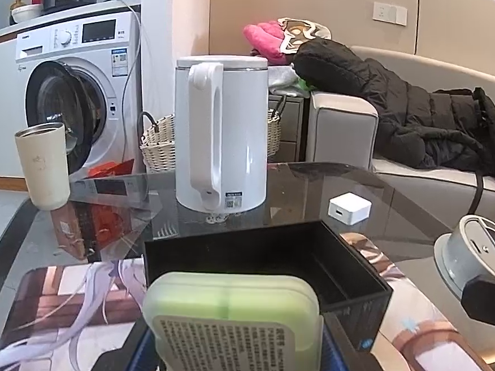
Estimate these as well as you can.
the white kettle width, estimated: 134 mm
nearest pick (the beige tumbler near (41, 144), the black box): the black box
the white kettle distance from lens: 433 mm
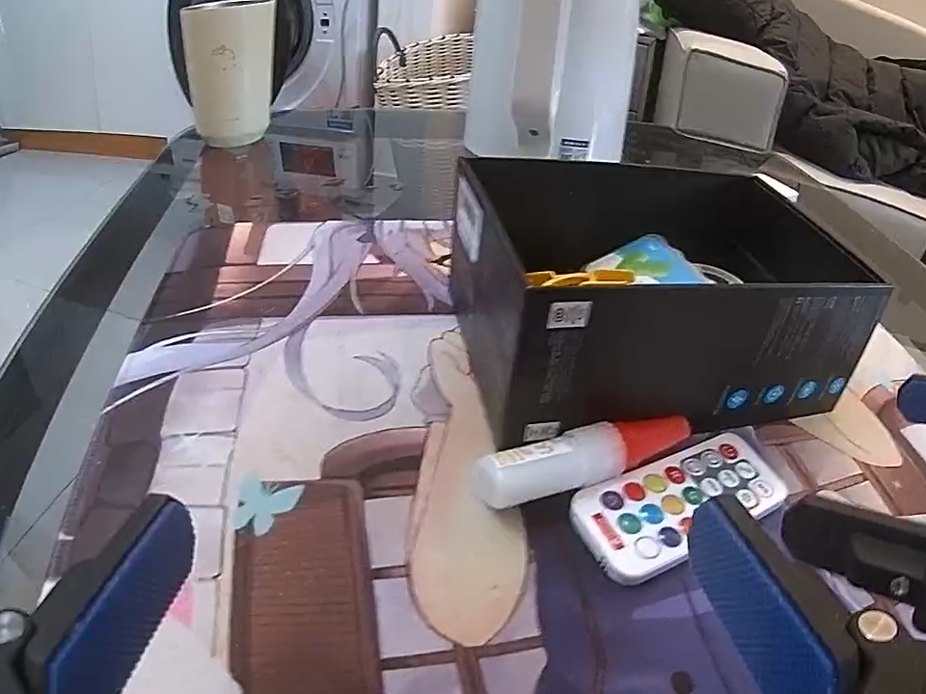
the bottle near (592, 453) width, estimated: 20 mm
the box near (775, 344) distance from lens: 207 mm
